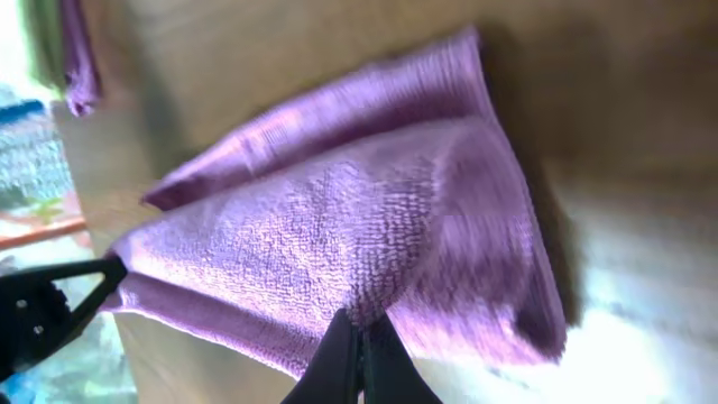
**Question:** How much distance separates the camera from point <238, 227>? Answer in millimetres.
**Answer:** It's 164 mm away.

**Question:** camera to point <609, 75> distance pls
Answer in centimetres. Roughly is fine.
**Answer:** I'd estimate 9 cm.

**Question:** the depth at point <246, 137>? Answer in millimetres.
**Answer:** 197 mm from the camera.

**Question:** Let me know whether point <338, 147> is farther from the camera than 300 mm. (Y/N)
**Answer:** N

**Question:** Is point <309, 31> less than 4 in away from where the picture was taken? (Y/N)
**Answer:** N

